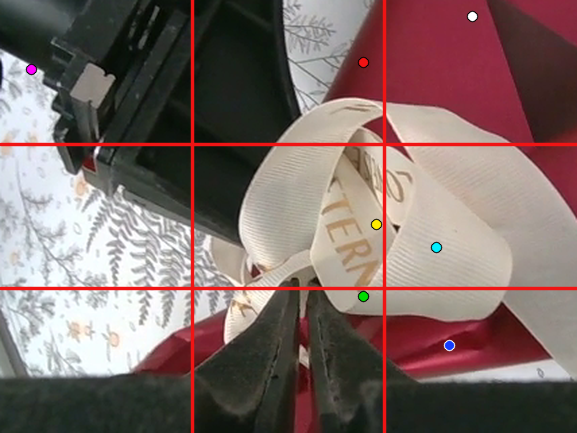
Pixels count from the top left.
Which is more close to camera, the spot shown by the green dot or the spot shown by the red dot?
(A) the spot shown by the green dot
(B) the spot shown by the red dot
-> A
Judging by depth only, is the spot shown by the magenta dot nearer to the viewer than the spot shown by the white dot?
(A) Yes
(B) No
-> B
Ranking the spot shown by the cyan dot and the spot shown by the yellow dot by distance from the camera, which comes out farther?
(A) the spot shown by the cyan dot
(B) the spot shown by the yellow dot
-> B
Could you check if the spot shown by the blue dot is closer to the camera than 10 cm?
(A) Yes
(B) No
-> B
